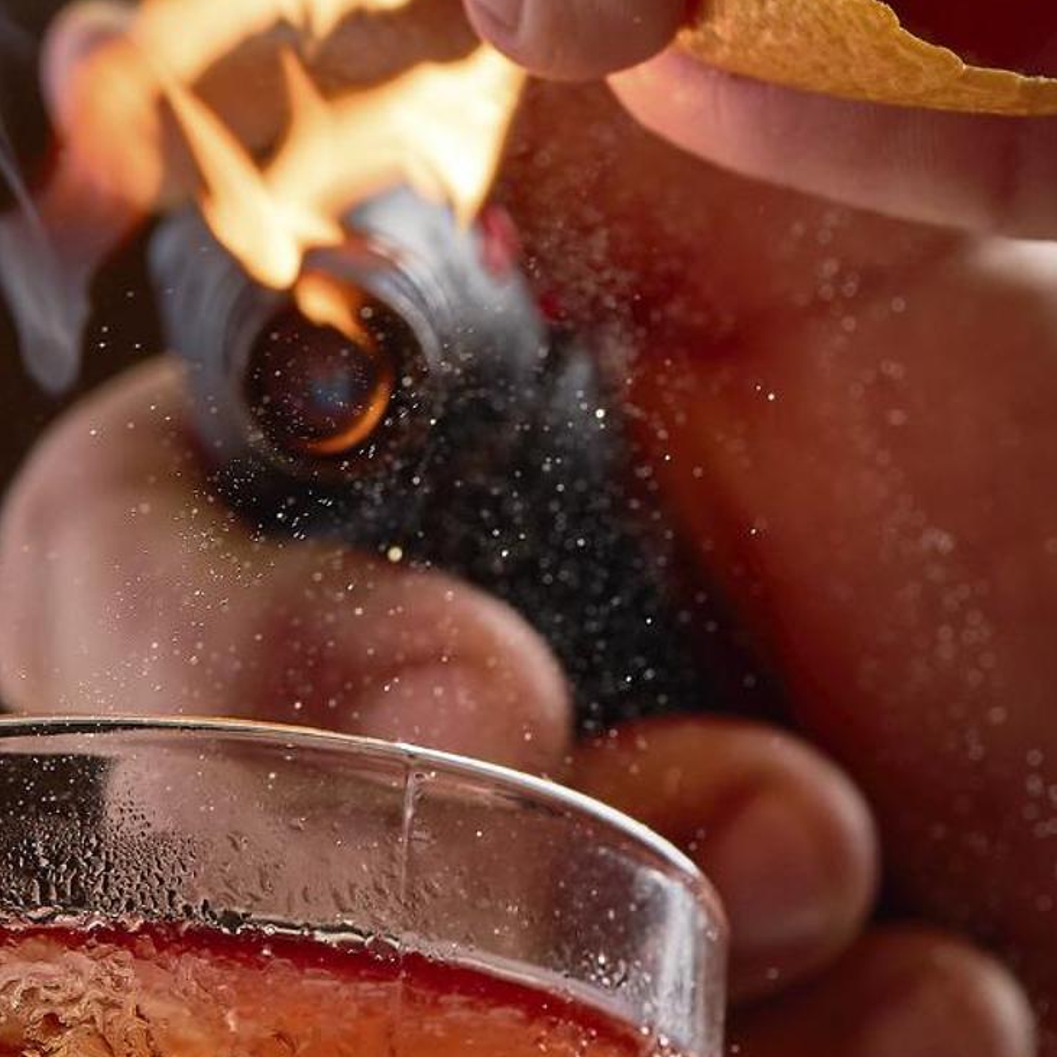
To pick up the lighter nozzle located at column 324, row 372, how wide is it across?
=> 0.014 m
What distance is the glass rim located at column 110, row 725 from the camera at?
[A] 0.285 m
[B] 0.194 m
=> A
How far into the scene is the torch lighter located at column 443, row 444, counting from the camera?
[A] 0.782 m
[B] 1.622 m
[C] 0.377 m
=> C
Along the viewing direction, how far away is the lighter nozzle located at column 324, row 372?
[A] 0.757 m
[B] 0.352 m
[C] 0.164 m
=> B
